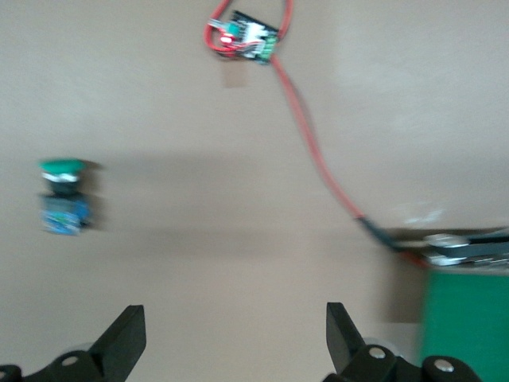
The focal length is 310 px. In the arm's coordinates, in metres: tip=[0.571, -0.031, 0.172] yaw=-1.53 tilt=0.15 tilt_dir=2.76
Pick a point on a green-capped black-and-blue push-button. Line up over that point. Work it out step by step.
Green-capped black-and-blue push-button: at (63, 196)
Where the gripper would land: (257, 213)
Offset right in the picture ≈ -0.204 m
Offset up in the picture ≈ 0.027 m
Picture right, in the arm's axes = (cos(yaw), sin(yaw)) = (cos(-1.53), sin(-1.53)) = (0.041, -0.999)
Picture up, in the arm's axes = (-sin(yaw), cos(yaw)) = (0.999, 0.041)
Move = offset right × picture right + offset up × picture up = -0.204 × (0.041, -0.999) + 0.027 × (0.999, 0.041) = (0.019, 0.205) m
Goal = tip + move = (0.571, -0.031) + (0.019, 0.205) = (0.590, 0.174) m
Length of the move = √(0.019² + 0.205²) = 0.206 m
Lined up before moving (within 0.02 m)? 0.206 ≥ 0.02, so no
